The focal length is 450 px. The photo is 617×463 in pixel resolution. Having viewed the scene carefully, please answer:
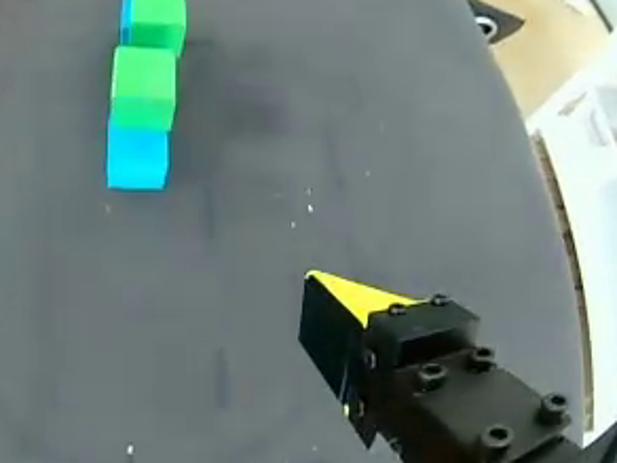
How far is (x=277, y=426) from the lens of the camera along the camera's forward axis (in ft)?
0.720

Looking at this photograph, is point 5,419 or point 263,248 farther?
point 263,248

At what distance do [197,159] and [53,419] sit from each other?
0.532 feet

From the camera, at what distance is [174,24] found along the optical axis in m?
0.201

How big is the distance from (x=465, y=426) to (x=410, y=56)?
33.8cm

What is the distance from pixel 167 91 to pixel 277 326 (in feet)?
0.434

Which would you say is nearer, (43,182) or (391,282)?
(43,182)

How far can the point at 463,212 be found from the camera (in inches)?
12.24

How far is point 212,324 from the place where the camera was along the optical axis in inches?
8.75

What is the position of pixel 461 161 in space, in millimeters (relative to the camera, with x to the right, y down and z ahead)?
(119, -45, 326)

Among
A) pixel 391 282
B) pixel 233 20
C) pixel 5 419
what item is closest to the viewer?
pixel 5 419

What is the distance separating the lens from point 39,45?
0.228 m

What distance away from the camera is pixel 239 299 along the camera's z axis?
232 mm

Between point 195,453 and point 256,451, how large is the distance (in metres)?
0.031

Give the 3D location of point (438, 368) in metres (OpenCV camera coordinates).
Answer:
(0.025, 0.025, 0.076)

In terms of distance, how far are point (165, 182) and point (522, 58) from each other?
6.943ft

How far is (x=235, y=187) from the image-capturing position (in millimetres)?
250

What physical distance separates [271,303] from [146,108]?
0.120 meters

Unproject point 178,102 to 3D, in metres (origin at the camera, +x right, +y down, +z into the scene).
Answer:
(-0.078, -0.078, 0.253)

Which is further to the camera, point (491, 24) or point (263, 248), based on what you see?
point (491, 24)

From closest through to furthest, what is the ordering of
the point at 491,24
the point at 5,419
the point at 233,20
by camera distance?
the point at 5,419, the point at 233,20, the point at 491,24

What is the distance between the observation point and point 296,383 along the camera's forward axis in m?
0.230

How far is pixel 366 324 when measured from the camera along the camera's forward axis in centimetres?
8.6
